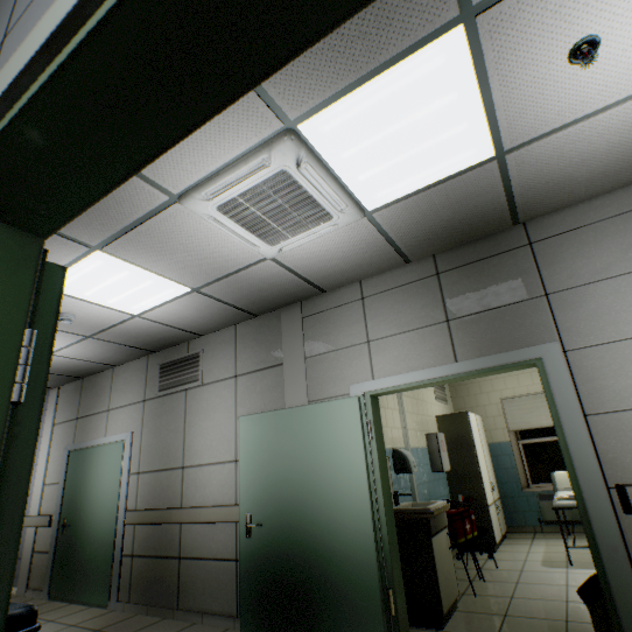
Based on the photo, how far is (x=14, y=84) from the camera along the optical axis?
2.22 feet

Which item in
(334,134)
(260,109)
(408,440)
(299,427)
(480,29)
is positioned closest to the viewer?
(480,29)

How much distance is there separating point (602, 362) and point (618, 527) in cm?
111

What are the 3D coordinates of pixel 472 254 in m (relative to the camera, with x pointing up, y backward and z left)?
(0.56, -3.43, -1.46)

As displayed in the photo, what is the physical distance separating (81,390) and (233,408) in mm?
3759

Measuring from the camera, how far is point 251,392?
447 cm

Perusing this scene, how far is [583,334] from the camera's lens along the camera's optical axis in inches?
109

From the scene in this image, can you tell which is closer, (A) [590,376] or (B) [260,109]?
(B) [260,109]

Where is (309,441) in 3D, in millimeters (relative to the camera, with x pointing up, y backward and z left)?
(-1244, -3649, 59)

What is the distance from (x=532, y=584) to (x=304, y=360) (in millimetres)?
3575

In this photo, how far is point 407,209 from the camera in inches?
117

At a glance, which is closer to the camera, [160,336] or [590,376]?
[590,376]

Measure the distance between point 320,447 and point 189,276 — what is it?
209cm

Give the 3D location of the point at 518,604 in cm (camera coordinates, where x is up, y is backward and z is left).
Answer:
(-285, -349, -200)

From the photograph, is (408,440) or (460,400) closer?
(408,440)

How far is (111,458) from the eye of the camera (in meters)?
5.60

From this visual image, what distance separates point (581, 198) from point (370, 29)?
230 cm

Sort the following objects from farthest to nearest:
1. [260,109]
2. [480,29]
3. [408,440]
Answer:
[408,440] → [260,109] → [480,29]

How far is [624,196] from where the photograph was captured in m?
2.89

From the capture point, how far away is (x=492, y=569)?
464 centimetres

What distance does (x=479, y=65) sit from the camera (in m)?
1.95

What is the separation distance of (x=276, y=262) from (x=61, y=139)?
2862mm

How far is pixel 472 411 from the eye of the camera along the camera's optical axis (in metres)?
7.61
